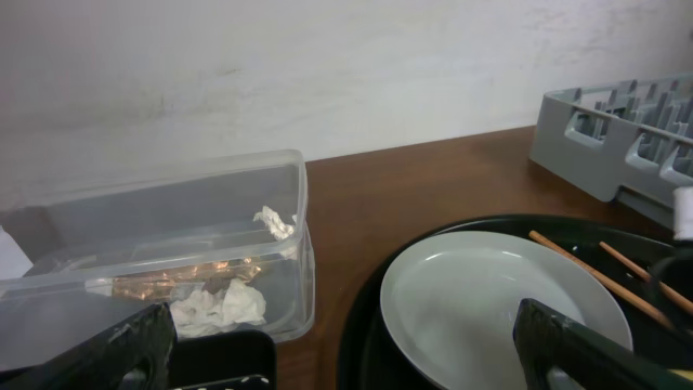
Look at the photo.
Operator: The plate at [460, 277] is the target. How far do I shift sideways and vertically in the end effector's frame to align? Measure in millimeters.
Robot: The sideways and vertical offset from the gripper's axis to the plate at [460, 277] is 111 millimeters to the right and 150 millimeters down.
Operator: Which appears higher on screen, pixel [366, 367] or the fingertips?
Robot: In the camera image, the fingertips appear higher than pixel [366, 367].
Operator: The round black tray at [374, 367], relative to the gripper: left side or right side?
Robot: Right!
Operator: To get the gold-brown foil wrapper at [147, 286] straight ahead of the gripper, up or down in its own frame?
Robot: The gripper should go down.
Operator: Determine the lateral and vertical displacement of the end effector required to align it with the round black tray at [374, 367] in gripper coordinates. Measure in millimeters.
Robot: The gripper should go 21 millimeters to the right and 164 millimeters down.
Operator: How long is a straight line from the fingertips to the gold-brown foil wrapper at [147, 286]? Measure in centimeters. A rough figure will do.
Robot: Something like 27 centimeters.
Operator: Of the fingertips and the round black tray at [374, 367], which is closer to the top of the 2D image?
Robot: The fingertips are closer to the top edge than the round black tray at [374, 367].
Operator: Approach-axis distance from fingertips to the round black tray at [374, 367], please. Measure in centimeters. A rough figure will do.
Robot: Looks like 11 centimeters.
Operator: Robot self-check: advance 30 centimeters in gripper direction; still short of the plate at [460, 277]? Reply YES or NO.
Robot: NO
